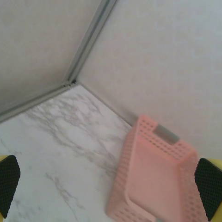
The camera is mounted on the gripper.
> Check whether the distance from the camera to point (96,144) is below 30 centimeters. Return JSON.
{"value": false}
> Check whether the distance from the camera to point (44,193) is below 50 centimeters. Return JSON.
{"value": true}
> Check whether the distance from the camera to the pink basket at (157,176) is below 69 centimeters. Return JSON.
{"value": true}
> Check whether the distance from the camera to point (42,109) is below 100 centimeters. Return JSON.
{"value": true}
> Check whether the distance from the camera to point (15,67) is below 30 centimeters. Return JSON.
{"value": false}
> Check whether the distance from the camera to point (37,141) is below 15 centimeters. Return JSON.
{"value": false}
